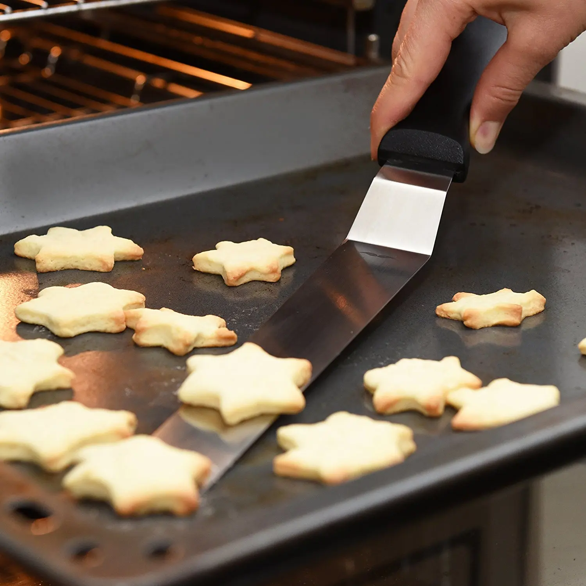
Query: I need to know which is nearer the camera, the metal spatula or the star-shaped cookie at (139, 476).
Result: The star-shaped cookie
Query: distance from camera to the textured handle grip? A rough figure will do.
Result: Roughly 0.77 metres
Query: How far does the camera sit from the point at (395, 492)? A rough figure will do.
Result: Roughly 0.55 metres
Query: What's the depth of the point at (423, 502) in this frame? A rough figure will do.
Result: Roughly 0.56 metres
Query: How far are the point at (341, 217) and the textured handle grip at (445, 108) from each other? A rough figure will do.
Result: Roughly 0.10 metres
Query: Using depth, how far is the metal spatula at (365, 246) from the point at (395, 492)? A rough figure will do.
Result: Roughly 0.22 metres
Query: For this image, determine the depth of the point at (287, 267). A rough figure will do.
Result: Roughly 0.76 metres
